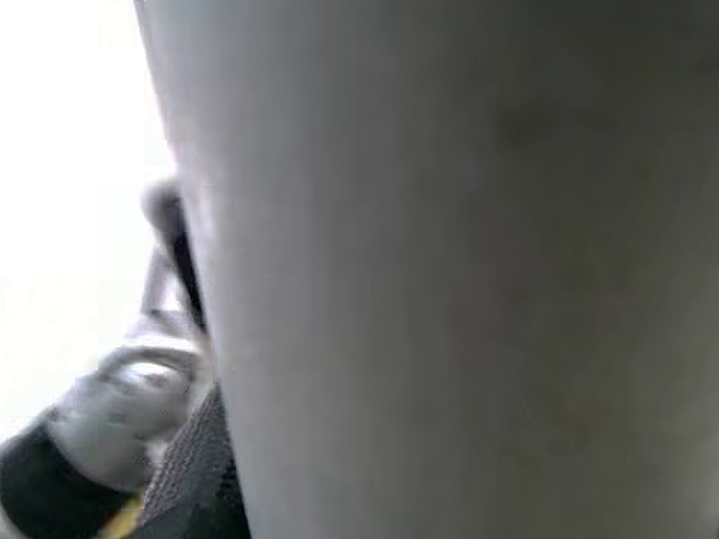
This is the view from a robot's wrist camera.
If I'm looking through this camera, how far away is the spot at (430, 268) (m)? ~0.046 m
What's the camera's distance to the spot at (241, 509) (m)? ~0.066 m
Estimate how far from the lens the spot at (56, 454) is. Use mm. ~257 mm
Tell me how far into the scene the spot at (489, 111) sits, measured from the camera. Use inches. ~1.6 in
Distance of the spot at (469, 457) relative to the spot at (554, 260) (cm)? ~2.0 cm
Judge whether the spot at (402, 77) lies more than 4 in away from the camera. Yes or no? no
